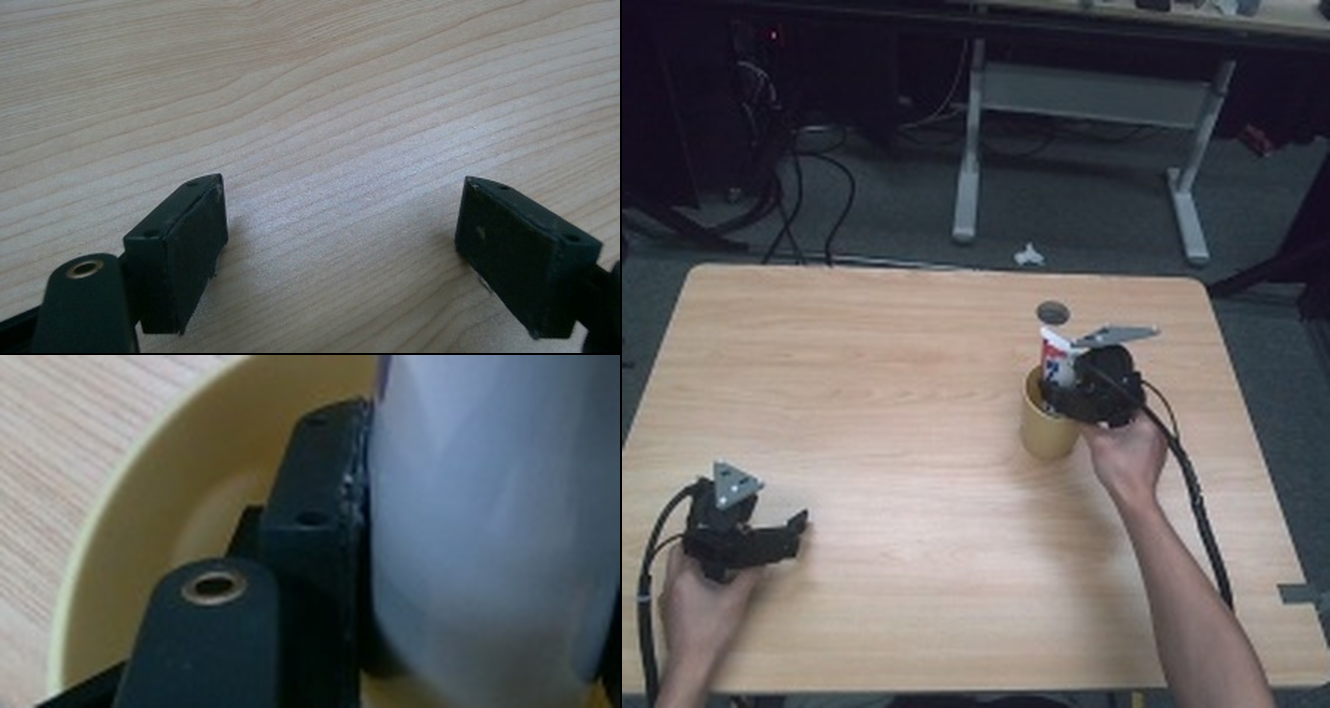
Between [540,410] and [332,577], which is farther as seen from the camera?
[332,577]

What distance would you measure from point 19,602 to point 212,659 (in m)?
0.15

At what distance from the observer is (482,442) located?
60 millimetres

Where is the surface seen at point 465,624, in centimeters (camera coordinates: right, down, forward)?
(1.4, 0.8, 7.2)

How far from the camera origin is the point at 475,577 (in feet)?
0.22

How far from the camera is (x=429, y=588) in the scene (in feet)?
0.23

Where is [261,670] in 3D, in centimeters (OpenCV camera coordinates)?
(-0.4, 1.1, 6.4)

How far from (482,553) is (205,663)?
25 millimetres

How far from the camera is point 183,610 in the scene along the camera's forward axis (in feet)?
0.24

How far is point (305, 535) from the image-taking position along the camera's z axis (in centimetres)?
7.7

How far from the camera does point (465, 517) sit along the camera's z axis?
0.07 meters

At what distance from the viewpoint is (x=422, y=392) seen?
0.204 ft

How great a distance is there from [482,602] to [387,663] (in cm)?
1.6

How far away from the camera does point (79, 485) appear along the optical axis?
217mm

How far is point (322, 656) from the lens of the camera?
8.2cm

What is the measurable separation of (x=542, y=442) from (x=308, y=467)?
3.5 cm

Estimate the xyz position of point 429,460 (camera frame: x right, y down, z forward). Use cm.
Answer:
(1.0, -0.6, 6.5)

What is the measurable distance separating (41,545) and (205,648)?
0.16 m

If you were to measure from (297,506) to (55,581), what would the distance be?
14.0cm
